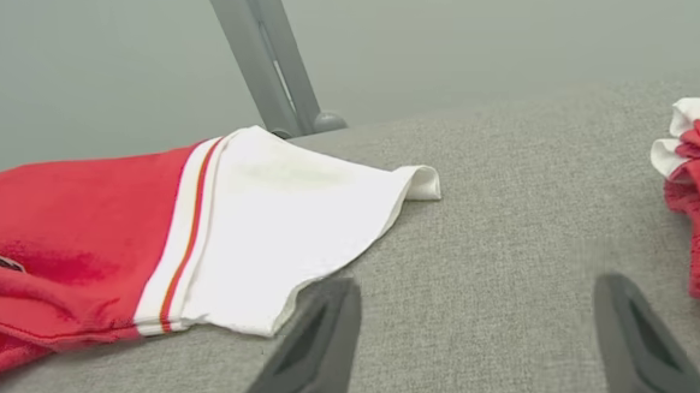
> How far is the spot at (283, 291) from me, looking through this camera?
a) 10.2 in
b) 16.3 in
a)
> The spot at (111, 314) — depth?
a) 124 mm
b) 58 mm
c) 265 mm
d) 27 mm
c)
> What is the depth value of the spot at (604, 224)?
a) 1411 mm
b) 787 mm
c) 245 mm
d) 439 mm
c)
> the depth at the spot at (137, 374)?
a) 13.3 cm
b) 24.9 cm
b)
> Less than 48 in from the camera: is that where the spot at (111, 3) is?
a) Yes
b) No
a)
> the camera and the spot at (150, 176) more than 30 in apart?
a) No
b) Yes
a)
